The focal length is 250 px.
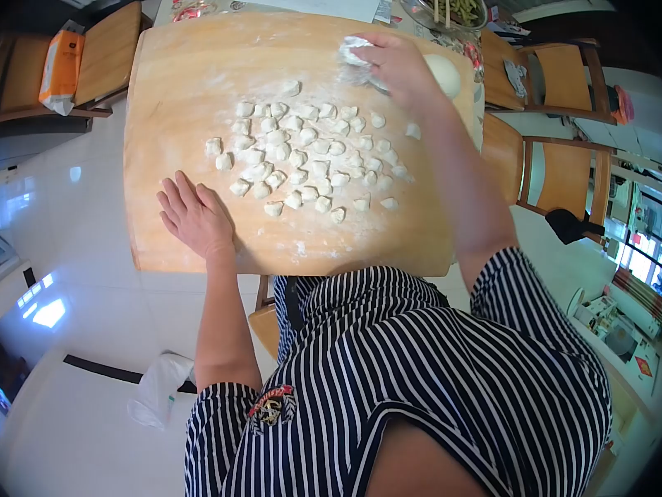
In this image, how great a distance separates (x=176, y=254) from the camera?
0.437 m

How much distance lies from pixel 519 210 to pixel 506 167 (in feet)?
0.664

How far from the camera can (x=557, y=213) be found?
2.510ft

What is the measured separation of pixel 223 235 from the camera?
15.71 inches

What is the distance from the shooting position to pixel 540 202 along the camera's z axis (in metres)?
0.847

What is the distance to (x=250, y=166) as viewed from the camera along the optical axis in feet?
1.313

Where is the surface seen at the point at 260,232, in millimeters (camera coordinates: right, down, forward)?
(-129, -29, 449)

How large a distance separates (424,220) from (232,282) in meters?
0.379

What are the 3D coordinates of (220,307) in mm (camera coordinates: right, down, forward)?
(-156, 83, 329)

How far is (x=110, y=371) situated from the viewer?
0.979m

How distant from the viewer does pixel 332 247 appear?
19.11 inches

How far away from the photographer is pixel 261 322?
919 millimetres

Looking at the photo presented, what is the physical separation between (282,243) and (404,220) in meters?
0.242

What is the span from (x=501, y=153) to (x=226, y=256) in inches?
43.11

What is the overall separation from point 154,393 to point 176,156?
123.9cm

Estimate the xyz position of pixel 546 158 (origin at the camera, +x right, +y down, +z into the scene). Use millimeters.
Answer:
(960, -407, 766)

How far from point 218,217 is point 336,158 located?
22.5 centimetres

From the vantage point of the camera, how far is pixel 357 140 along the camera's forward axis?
41.7cm
